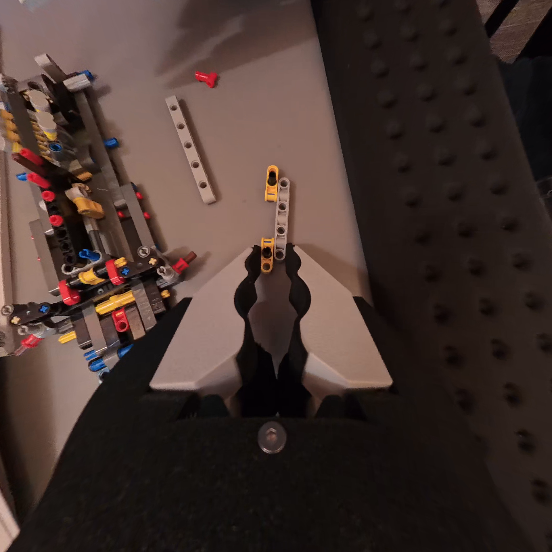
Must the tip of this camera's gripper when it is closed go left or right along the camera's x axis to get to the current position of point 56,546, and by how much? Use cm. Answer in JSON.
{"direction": "left", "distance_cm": 3.5}

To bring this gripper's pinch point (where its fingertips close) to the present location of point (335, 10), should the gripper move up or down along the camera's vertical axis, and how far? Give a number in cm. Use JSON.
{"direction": "up", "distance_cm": 16.6}

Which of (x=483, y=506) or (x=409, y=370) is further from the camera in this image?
(x=409, y=370)

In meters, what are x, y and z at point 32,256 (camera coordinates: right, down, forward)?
(-0.172, -0.014, 0.164)

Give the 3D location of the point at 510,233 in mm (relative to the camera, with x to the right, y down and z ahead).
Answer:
(128, -23, 126)

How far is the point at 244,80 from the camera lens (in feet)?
0.568

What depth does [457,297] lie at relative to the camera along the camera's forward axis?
123 millimetres

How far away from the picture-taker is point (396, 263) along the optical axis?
0.130m

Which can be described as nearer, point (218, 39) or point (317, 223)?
point (317, 223)

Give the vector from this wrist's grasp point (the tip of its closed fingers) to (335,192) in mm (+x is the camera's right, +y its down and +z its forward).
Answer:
(41, -42, 4)

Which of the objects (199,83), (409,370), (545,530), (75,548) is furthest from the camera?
(199,83)

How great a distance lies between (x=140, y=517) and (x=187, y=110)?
8.49 inches

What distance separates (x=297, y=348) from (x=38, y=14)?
33.8 centimetres

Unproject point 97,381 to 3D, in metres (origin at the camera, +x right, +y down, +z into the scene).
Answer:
(-0.115, 0.068, 0.149)

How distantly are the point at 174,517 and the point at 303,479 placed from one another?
2.3 centimetres

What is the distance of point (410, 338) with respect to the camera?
124 mm

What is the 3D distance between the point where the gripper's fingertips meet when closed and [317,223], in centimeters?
3.5

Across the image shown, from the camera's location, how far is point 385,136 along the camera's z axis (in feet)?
0.453

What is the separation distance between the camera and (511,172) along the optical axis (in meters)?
0.130

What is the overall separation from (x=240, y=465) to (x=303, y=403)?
0.335ft

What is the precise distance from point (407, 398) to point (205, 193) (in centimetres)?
15.2

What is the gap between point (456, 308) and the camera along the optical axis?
0.401 feet

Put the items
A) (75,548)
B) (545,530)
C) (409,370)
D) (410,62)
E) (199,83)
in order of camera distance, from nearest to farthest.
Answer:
(75,548)
(409,370)
(545,530)
(410,62)
(199,83)

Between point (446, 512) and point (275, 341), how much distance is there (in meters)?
0.110

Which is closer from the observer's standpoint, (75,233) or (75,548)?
(75,548)

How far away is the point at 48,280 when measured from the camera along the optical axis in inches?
5.83

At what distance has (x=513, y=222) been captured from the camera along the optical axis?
4.98 inches
